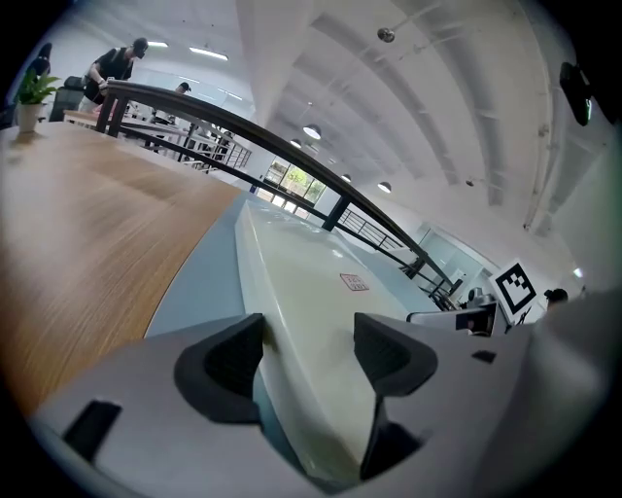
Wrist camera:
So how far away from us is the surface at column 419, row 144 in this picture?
Looks like 2.943 meters.
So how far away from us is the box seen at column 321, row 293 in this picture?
Looks like 0.126 meters.
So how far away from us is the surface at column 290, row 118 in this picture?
Looks like 4.410 meters.
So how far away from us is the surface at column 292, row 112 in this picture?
Looks like 4.040 meters.
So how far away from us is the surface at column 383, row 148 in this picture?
Looks like 3.960 meters.
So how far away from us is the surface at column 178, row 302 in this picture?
Looks like 0.099 meters.
